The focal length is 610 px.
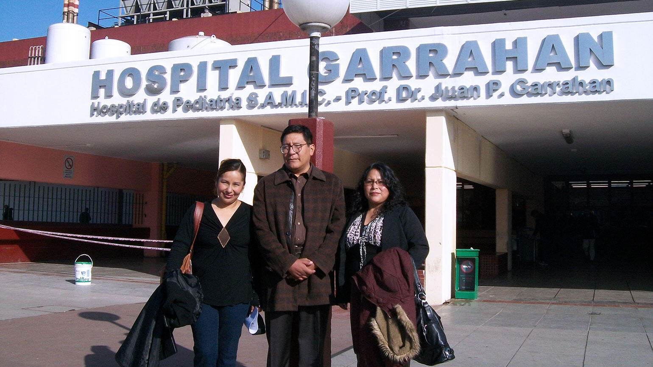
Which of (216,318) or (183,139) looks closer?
(216,318)

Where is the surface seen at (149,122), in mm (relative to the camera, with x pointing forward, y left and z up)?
(11766, 3420, 1184)

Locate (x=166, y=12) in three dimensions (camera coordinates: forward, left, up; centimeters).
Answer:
(2575, 677, 722)

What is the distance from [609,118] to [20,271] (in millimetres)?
12845

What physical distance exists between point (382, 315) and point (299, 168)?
108 cm

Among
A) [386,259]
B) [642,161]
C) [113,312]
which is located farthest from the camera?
[642,161]

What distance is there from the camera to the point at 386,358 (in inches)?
146

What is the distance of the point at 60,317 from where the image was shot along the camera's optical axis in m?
8.22

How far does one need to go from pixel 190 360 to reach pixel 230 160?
9.11ft

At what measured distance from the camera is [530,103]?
9.30 m

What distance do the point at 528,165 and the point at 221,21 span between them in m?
10.6

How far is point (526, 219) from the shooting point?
71.4ft

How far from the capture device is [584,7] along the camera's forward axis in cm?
1593

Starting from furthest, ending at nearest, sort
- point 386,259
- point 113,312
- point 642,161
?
point 642,161
point 113,312
point 386,259

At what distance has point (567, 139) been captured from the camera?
13.1 m

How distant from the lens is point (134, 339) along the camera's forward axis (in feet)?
13.5

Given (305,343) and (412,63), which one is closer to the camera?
(305,343)

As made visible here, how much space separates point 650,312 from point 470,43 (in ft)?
16.1

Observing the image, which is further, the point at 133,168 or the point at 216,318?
the point at 133,168

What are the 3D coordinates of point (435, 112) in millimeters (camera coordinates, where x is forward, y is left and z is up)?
(9984, -1790, 1171)

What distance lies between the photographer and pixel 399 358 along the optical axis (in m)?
3.60

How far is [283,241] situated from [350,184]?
482 inches

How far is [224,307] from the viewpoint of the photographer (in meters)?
4.05
